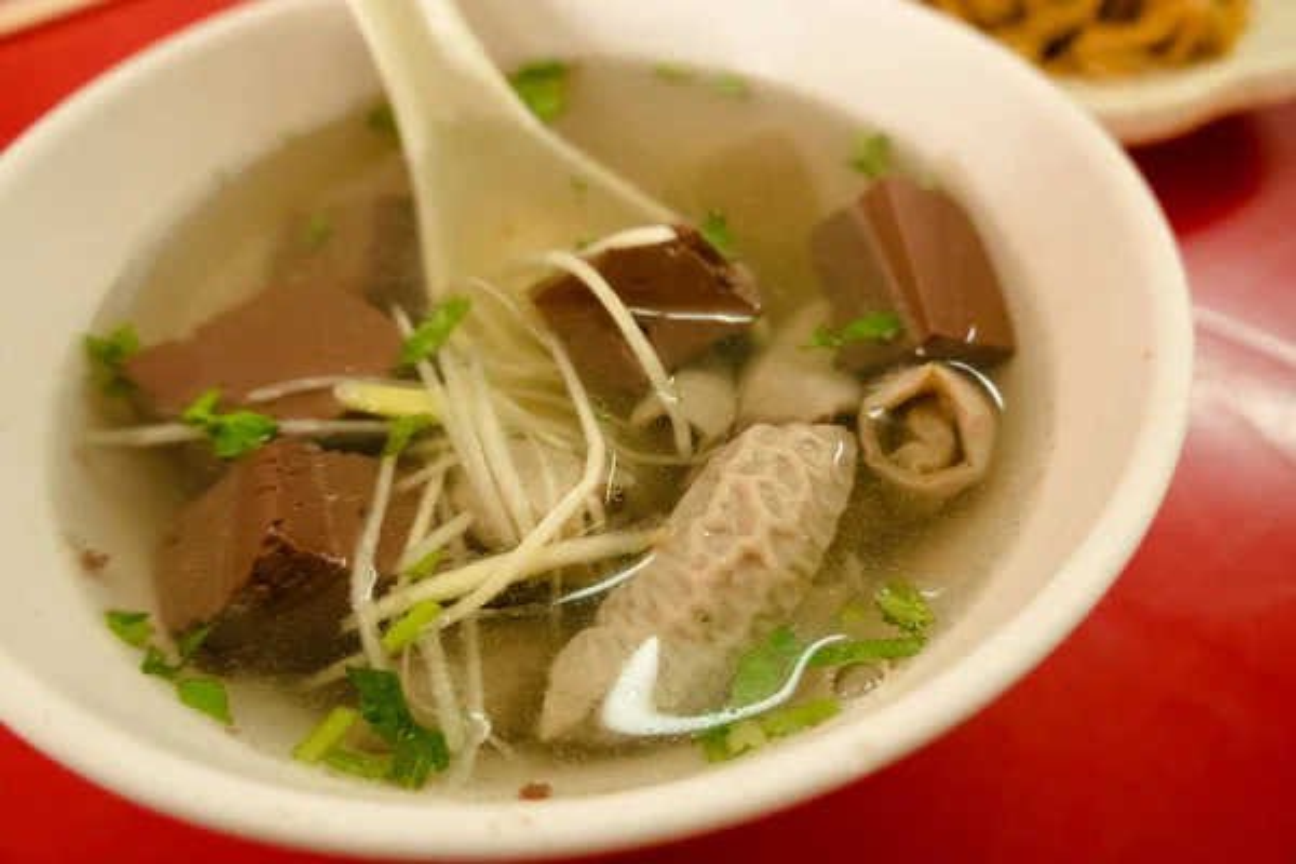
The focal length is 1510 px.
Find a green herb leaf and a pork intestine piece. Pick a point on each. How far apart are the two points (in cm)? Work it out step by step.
Green herb leaf: at (398, 729), depth ≈ 17.0 cm
Pork intestine piece: at (716, 573), depth ≈ 17.3 cm
Gap across the image ≈ 4.0 cm
Depth gap = 17.3 - 17.0 = 0.3 cm
Total distance = sqrt(gap across the image^2 + depth gap^2) = sqrt(4.0^2 + 0.3^2) = 4.0 cm
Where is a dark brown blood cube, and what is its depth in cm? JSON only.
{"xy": [271, 353], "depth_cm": 19.9}
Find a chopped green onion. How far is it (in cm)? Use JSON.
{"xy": [867, 651], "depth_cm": 17.1}
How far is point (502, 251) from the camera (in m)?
0.225
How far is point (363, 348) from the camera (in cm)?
20.1
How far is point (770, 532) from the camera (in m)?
0.176
